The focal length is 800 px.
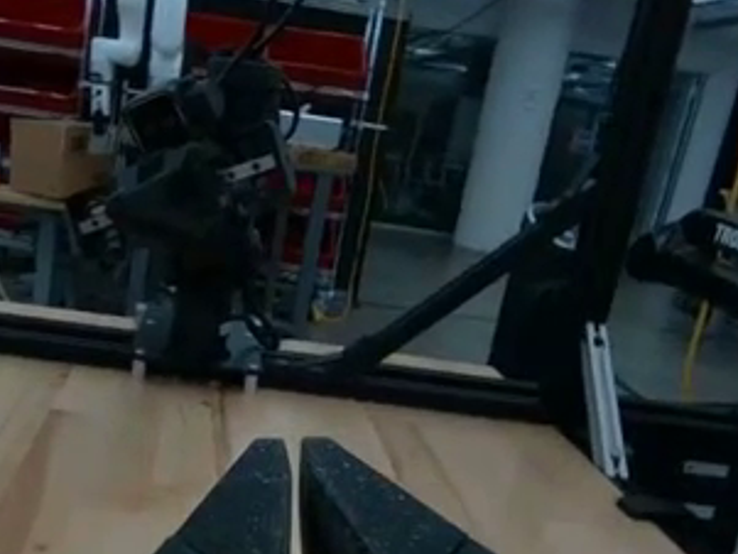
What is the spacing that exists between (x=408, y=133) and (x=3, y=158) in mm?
2656

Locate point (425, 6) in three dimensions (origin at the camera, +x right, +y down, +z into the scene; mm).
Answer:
(304, -1590, 4958)

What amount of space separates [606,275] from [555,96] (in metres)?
4.489

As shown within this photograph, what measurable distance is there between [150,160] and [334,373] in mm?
314

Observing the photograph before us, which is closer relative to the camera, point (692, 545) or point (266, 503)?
point (266, 503)

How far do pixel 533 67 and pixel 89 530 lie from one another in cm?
496.2

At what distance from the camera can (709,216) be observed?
3.545 ft

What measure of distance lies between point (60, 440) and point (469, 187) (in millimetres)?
4635

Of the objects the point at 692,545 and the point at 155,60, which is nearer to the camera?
the point at 692,545

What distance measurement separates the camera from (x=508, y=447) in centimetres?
76.4

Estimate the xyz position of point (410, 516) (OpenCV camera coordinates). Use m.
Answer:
(0.004, 0.024, 0.081)

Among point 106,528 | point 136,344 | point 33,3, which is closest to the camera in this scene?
point 106,528

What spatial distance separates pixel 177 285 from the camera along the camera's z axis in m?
0.744

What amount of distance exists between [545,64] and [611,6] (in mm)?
544

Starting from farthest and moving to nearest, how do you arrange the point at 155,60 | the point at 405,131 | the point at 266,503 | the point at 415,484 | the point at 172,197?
the point at 405,131
the point at 155,60
the point at 415,484
the point at 172,197
the point at 266,503

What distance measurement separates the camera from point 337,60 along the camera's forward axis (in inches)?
157.14

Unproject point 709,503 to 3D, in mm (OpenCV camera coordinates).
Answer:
(364, 248, 914)

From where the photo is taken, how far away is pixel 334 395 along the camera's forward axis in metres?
0.804

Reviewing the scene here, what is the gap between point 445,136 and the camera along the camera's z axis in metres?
5.009

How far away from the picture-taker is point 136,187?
54.8 centimetres

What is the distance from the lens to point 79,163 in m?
2.659

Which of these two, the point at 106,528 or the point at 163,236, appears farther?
the point at 163,236

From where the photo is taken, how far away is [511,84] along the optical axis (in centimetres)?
506.1
